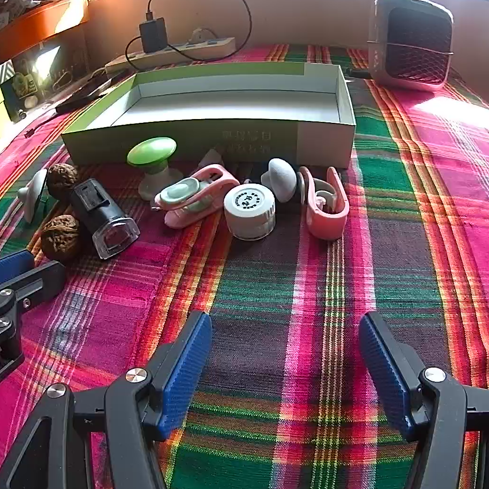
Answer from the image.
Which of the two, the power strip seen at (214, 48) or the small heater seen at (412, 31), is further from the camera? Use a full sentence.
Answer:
Of the power strip seen at (214, 48) and the small heater seen at (412, 31), the one with the larger depth is the power strip.
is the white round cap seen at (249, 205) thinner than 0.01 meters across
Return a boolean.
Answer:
False
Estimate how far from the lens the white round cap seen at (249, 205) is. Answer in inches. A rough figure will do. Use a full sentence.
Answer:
From the lens, the white round cap seen at (249, 205) is about 6 inches away.
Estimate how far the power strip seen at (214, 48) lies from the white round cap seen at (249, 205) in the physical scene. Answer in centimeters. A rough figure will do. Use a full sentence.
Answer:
The estimated distance from the power strip seen at (214, 48) to the white round cap seen at (249, 205) is 42 centimeters.
